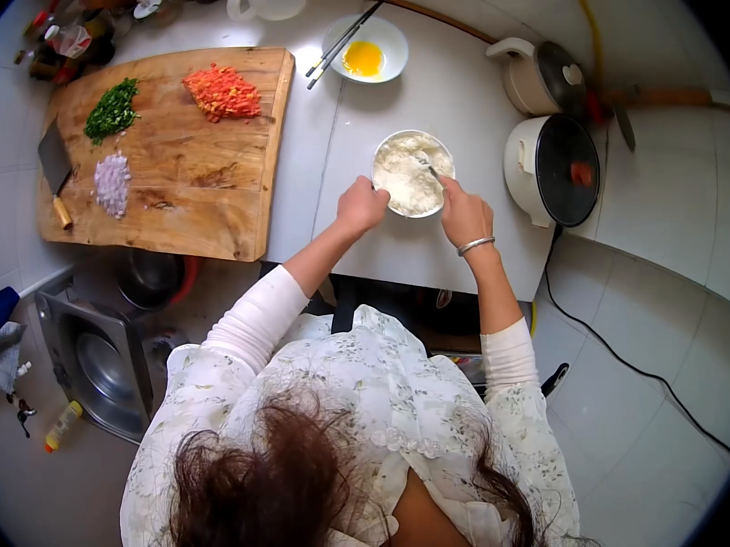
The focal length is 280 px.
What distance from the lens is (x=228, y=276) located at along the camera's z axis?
1.222m

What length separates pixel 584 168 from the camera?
1.307 feet

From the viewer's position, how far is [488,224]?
374mm

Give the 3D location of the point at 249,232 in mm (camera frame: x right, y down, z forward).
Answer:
(-202, -73, 464)

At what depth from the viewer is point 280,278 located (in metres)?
0.331

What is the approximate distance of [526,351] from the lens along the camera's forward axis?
33.5cm

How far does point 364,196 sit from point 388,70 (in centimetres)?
25.3

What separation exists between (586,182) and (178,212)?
2.572 ft

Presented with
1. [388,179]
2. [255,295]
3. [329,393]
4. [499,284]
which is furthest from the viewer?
[388,179]

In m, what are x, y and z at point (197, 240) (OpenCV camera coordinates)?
(-0.306, -0.061, 0.449)

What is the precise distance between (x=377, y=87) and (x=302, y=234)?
1.052ft

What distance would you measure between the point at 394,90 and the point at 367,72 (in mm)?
69

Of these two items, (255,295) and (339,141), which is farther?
(339,141)

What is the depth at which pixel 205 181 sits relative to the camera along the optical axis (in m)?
0.420

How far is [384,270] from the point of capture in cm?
55.6

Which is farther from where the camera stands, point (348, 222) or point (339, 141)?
point (339, 141)

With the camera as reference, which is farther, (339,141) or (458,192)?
(339,141)

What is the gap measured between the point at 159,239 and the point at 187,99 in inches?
10.72

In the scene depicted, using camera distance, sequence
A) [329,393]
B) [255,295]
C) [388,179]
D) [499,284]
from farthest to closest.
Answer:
[388,179]
[499,284]
[255,295]
[329,393]

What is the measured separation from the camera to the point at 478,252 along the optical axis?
362 mm

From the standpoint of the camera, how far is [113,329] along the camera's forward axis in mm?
433

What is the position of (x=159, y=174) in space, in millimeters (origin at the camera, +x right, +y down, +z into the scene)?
(-376, -186, 394)

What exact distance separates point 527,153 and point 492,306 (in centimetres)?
29.7
